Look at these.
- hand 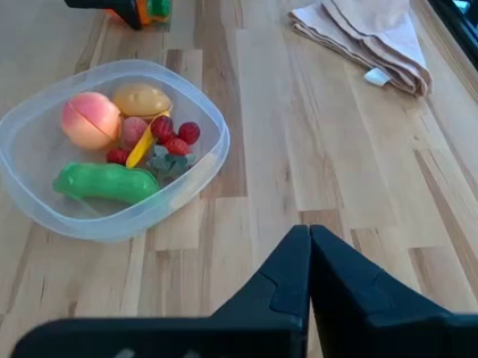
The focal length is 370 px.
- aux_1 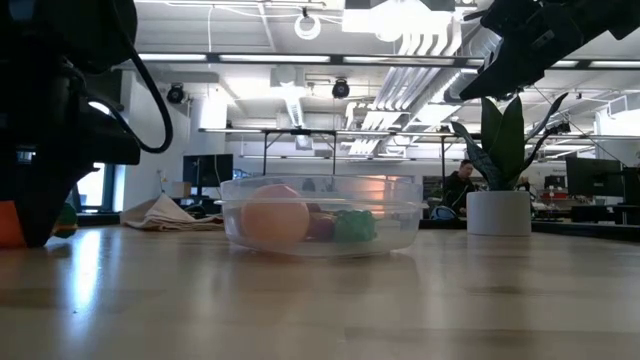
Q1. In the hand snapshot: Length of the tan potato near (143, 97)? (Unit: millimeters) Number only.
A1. 54

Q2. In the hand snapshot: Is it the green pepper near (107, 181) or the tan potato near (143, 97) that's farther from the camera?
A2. tan potato

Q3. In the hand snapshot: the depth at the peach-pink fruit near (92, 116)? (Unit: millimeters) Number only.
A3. 315

